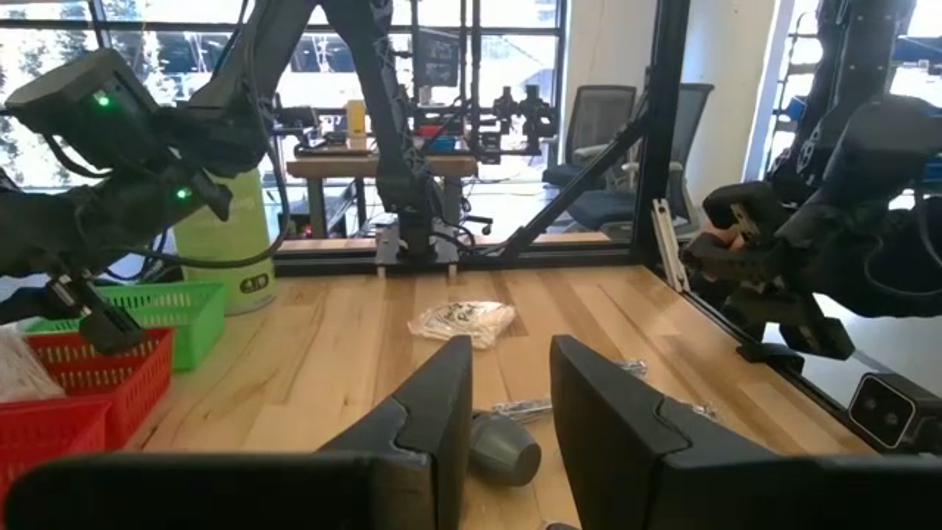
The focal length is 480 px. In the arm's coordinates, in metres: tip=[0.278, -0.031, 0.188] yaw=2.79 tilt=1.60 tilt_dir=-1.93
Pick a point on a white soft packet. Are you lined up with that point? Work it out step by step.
White soft packet: at (479, 318)
Spot straight below the gripper: below the image
Gap right in the image ≈ -0.006 m
Gap up in the image ≈ 0.403 m
Image right, in the arm's axes = (cos(yaw), sin(yaw)) = (cos(2.79), sin(2.79)) = (-0.939, 0.344)
Image up, in the arm's axes = (-sin(yaw), cos(yaw)) = (-0.344, -0.939)
Move = gap right × image right + gap up × image up = -0.006 × (-0.939, 0.344) + 0.403 × (-0.344, -0.939) = (-0.133, -0.380) m
Goal = tip + move = (0.278, -0.031) + (-0.133, -0.380) = (0.145, -0.411) m
Distance to move = √((-0.133)² + (-0.380)²) = 0.403 m
Lined up (within 0.02 m)? 0.403 ≥ 0.02, so no
